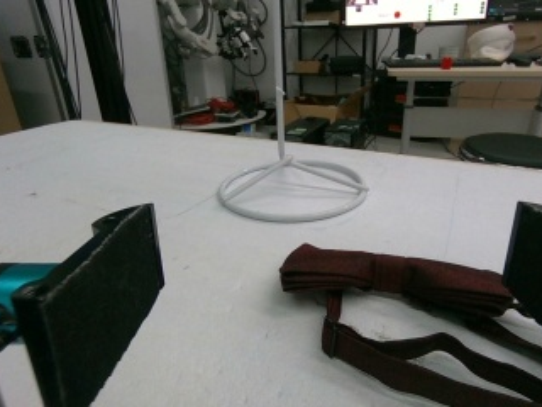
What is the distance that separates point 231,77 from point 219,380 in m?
3.313

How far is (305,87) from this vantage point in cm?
303.5

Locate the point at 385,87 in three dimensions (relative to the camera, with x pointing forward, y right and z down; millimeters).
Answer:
(2397, 761, -771)

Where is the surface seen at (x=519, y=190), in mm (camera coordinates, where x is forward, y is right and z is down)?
(309, 218, -11)

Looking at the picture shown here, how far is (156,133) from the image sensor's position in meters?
0.592

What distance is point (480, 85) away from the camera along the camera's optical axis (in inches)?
73.16

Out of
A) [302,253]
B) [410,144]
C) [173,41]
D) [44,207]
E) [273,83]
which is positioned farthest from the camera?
[273,83]

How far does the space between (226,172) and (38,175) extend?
0.211 m

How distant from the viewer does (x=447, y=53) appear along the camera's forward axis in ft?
4.785

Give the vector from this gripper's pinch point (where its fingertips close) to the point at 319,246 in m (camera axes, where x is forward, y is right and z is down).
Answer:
(0.139, 0.018, 0.021)

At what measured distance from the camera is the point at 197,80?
2.916m

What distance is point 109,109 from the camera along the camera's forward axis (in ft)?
4.801

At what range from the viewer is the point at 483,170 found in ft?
1.181

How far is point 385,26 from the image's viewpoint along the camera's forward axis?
154.0 centimetres

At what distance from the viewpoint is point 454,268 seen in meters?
0.182

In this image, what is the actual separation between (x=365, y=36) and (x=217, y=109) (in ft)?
3.960

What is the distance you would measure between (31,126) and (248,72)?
1.707 metres

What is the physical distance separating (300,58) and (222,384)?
3242 millimetres

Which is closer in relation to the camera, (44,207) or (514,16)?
(44,207)

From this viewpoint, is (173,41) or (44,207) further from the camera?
(173,41)

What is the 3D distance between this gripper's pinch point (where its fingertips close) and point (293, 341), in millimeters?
84

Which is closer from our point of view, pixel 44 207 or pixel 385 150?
pixel 44 207

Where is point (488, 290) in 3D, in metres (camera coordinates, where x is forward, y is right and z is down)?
(0.162, 0.100, 0.040)

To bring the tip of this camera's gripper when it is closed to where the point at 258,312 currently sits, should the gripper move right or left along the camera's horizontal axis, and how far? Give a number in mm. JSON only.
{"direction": "left", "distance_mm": 22}

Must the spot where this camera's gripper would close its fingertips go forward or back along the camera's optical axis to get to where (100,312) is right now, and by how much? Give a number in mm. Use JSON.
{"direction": "back", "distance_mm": 42}

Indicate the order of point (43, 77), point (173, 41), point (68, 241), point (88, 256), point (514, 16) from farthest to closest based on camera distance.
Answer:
point (173, 41), point (43, 77), point (514, 16), point (68, 241), point (88, 256)

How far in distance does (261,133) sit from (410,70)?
5.473 ft
